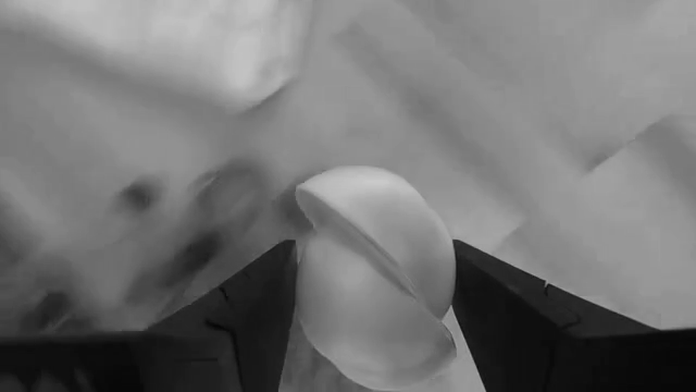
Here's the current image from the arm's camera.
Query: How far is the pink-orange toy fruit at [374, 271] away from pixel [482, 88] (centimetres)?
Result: 14.3 cm
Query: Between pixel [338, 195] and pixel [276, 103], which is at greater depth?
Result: pixel [276, 103]
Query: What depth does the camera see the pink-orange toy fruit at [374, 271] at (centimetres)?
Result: 8.8 cm
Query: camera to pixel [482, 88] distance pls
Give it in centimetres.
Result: 19.0 cm
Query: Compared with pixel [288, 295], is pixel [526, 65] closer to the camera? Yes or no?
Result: no
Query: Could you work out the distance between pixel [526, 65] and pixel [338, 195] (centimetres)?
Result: 14.8 cm
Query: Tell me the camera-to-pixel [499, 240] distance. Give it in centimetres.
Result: 20.7 cm
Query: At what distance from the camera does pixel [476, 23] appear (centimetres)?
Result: 18.3 cm
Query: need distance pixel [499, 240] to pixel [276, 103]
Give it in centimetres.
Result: 15.8 cm
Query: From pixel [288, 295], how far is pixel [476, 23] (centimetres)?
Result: 17.0 cm
